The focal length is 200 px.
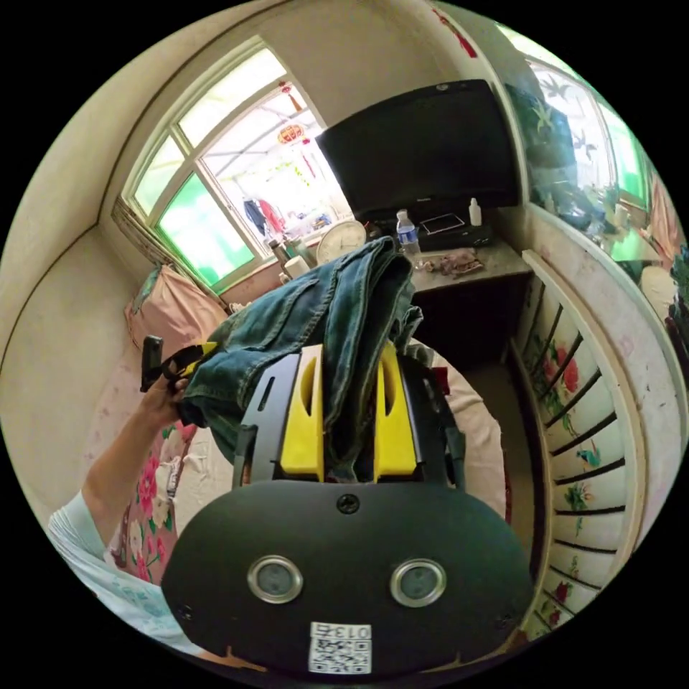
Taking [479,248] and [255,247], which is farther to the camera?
[255,247]

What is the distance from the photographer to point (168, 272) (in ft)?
4.575

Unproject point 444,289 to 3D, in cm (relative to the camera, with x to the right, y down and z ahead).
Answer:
(40.9, -24.1, 72.3)

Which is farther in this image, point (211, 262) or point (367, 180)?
point (211, 262)

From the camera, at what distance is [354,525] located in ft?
0.131

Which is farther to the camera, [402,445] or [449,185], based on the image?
[449,185]

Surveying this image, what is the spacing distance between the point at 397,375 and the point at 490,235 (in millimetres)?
1009

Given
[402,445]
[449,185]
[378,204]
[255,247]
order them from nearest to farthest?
[402,445]
[449,185]
[378,204]
[255,247]

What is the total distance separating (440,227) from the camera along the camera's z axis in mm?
748

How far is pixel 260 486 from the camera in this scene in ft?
0.159

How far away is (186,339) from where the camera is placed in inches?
63.27

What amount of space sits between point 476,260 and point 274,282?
59.54 inches

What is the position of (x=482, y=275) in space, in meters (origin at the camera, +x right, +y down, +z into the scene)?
(0.556, -0.293, 0.652)

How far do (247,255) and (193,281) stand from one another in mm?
620

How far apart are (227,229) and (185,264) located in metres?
0.584

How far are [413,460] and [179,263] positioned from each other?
7.513 ft

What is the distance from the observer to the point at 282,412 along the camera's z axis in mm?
77

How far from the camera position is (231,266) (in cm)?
173.6

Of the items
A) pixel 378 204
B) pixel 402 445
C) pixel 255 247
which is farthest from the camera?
pixel 255 247

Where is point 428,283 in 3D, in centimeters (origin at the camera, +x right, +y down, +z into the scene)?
(35.0, -27.2, 75.0)

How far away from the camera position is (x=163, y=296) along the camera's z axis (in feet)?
4.542

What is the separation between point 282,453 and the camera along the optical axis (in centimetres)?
6.4

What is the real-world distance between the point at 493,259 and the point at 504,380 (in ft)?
3.111
